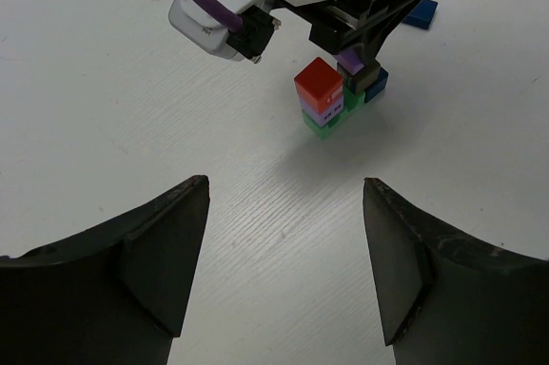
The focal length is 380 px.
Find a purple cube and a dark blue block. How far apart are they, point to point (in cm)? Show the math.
Purple cube: at (322, 120), depth ≈ 33.8 cm
Dark blue block: at (377, 86), depth ≈ 37.0 cm
Gap across the image ≈ 6.7 cm
Depth gap = 37.0 − 33.8 = 3.2 cm
Straight-line distance = √(gap across the image² + depth gap²) = √(6.7² + 3.2²) = 7.4 cm
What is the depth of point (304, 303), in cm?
33.6
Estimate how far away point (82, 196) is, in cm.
39.0
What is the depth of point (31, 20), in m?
0.47
